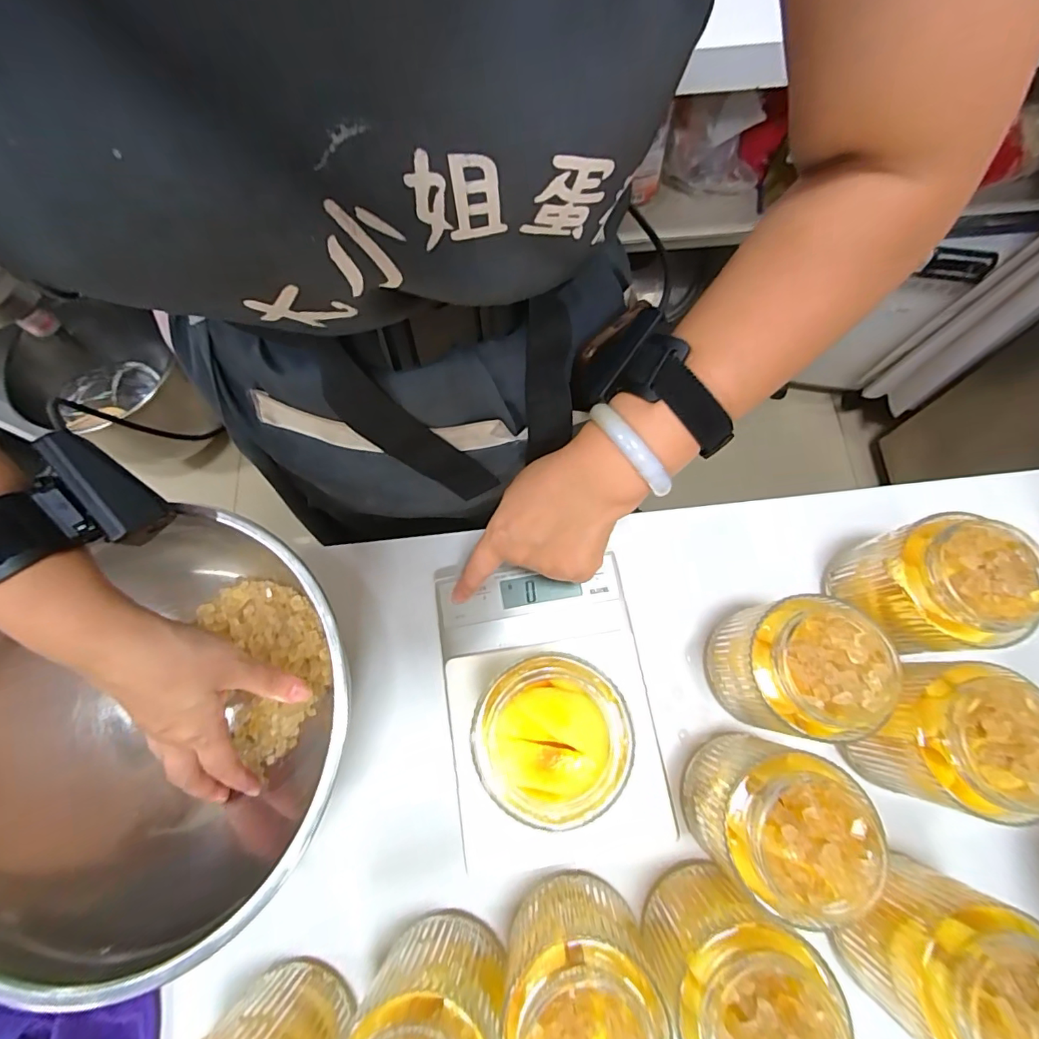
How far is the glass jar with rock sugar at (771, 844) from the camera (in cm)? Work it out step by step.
Edge pixels: (703, 742), (874, 904)
True span ≈ 14.5 cm
Span in pixels = √((874 − 703)² + (904 − 742)²) = 236 px
Focal length ≈ 500 px
Distance from the camera = focal length × true span / span in pixels = 500 × 14.5 / 236 = 30.7 cm
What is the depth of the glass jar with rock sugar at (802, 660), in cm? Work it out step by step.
Edge pixels: (704, 668), (902, 668)
True span ≈ 13.2 cm
Span in pixels = 902 − 704 = 198 px
Distance from the camera = focal length × true span / span in pixels = 500 × 13.2 / 198 = 33.3 cm
